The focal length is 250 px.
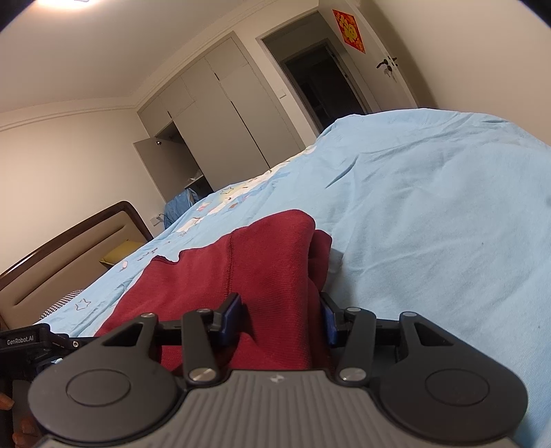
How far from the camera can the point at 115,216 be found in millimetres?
2221

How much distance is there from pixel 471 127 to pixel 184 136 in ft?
11.942

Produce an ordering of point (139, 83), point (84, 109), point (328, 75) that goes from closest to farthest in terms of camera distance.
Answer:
point (84, 109), point (139, 83), point (328, 75)

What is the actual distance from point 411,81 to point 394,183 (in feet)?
9.089

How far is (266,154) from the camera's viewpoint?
10.126 ft

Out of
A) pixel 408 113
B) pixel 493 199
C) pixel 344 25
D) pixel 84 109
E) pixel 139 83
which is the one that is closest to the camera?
pixel 493 199

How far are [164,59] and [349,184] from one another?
12.606ft

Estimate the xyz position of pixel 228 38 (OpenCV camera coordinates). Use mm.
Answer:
(-645, -2585, 2516)

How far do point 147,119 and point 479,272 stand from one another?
4.239 meters

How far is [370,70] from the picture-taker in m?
2.062

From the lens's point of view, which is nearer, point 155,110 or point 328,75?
point 155,110

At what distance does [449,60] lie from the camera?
1.218 metres

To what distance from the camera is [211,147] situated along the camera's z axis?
3.223 meters

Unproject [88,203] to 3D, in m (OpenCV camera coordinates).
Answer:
(-2.042, -0.374, 2.179)

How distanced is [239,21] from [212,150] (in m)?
1.857

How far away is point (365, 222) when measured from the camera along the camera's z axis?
0.192 m

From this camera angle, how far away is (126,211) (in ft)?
7.789

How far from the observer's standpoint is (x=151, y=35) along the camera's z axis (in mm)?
2003

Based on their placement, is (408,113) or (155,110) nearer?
(408,113)

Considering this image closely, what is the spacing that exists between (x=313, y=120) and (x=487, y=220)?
312.1cm

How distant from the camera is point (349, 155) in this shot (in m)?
0.471

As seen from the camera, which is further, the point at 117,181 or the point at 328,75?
the point at 328,75

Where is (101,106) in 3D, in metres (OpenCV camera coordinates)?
(-2.452, -1.820, 2.557)
